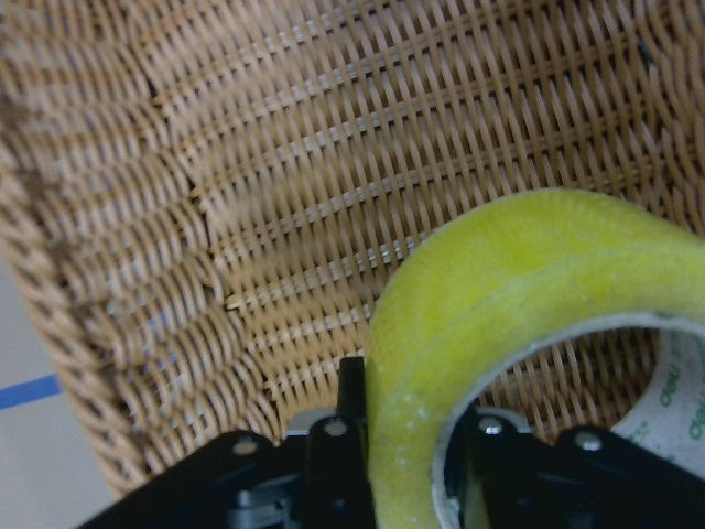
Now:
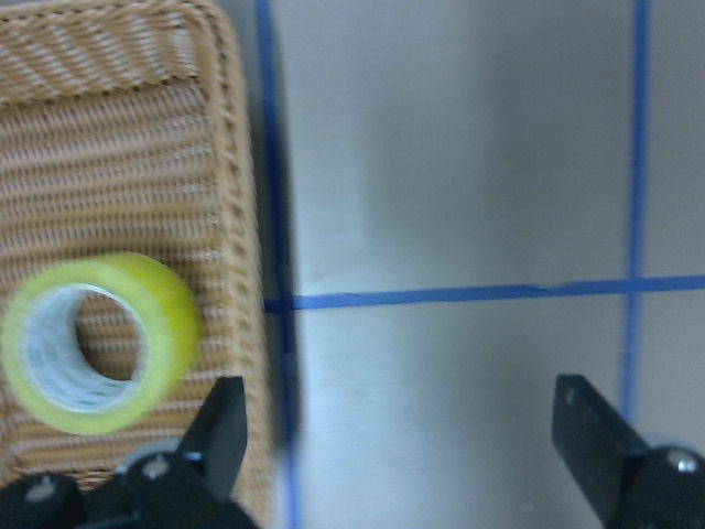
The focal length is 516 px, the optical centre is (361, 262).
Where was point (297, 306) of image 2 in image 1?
out of view
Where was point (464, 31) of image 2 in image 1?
out of view
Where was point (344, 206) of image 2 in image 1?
out of view
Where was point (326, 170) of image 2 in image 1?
out of view
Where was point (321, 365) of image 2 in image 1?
out of view
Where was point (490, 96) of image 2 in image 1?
out of view
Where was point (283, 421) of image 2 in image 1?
out of view
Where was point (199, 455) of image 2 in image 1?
on the gripper
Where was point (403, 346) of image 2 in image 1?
out of view
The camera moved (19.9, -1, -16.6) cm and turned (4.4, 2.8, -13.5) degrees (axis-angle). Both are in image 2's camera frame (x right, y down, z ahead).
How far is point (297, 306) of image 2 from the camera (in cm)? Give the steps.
Same point in image 1: out of view, so can't triangulate
Estimated depth: about 36.4 cm
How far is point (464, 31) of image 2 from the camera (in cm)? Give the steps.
Same point in image 1: out of view, so can't triangulate
Estimated depth: about 33.0 cm
